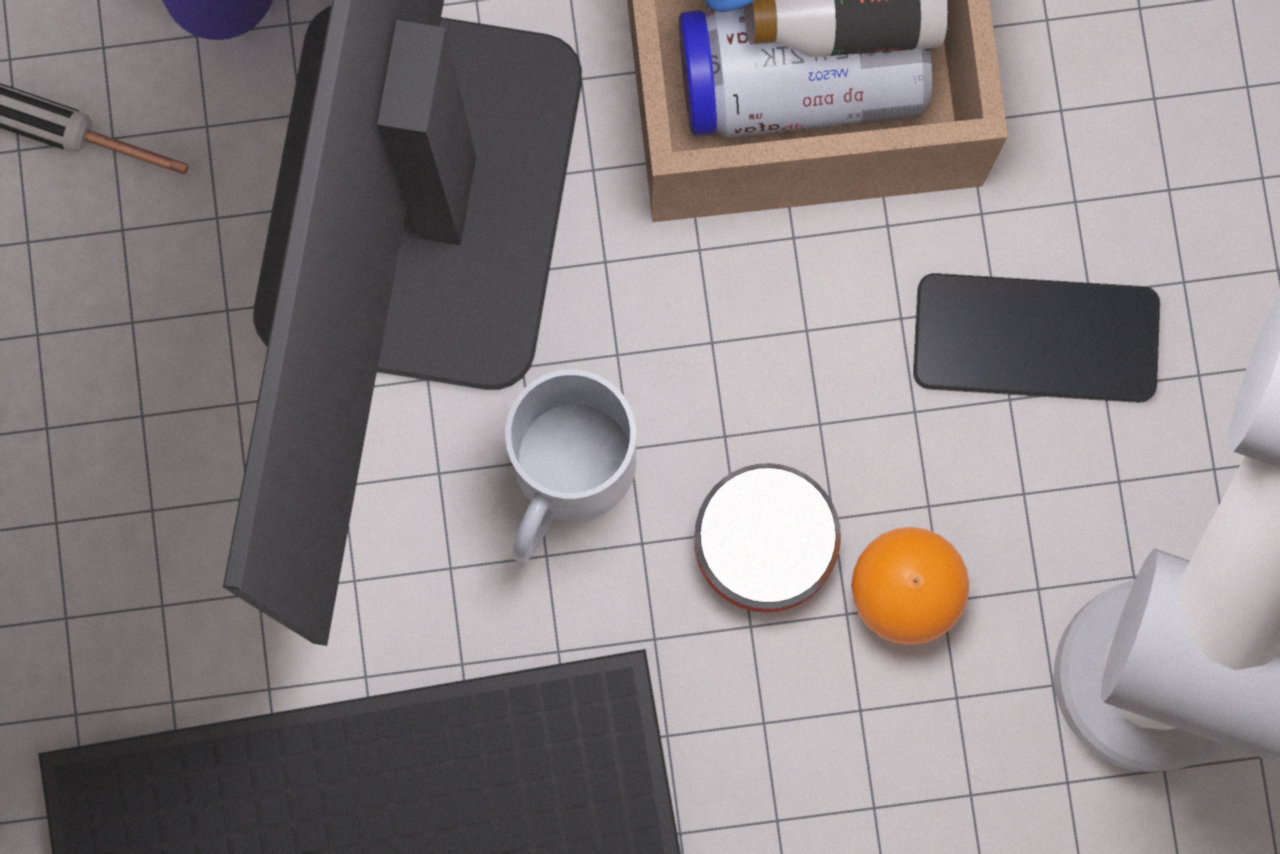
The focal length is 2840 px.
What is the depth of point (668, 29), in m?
1.722
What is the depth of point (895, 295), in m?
1.701
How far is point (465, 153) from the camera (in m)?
1.636
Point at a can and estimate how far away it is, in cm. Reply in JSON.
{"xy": [767, 537], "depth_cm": 164.4}
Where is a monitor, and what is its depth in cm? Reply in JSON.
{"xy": [349, 252], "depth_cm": 141.4}
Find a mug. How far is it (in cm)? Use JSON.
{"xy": [569, 451], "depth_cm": 168.3}
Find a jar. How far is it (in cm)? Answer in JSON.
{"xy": [790, 82], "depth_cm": 164.1}
